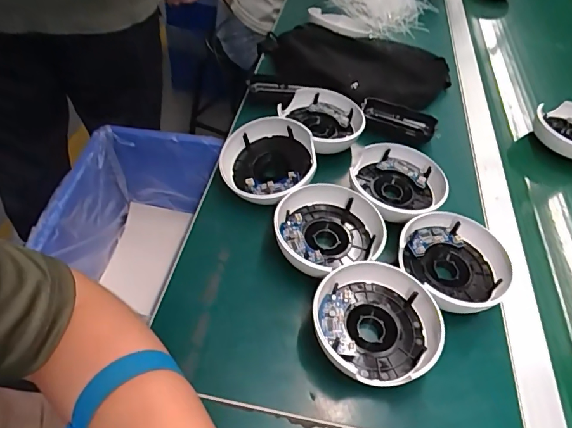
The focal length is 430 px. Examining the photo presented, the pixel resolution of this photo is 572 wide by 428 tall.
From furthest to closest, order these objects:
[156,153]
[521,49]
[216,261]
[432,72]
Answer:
1. [521,49]
2. [156,153]
3. [432,72]
4. [216,261]

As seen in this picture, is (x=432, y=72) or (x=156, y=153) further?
(x=156, y=153)

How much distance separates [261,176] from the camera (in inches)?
20.68

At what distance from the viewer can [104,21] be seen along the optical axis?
654mm

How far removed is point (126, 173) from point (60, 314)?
585mm

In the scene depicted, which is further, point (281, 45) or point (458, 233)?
point (281, 45)

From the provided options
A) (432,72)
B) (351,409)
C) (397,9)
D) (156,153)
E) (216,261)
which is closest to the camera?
(351,409)

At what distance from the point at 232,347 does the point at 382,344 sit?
0.140 m

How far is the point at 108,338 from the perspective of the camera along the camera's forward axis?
0.351 metres

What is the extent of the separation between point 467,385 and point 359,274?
0.141 metres

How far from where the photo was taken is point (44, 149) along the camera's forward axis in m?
0.796

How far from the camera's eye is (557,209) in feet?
2.140

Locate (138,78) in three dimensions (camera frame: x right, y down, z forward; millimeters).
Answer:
(-306, -283, 885)

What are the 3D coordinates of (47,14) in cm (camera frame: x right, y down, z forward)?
(-36.1, -30.2, 64.6)

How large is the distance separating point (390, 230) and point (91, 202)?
1.767 feet

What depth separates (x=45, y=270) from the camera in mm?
319

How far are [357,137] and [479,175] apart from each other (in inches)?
7.18

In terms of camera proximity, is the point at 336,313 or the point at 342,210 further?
the point at 342,210

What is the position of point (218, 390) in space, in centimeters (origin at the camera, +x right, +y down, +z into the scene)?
(-5.8, 15.3, 36.8)

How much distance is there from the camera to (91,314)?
1.154 feet

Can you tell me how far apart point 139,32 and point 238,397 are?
67.4 centimetres

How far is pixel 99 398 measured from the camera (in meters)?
0.296

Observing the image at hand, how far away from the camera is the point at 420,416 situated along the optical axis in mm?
374
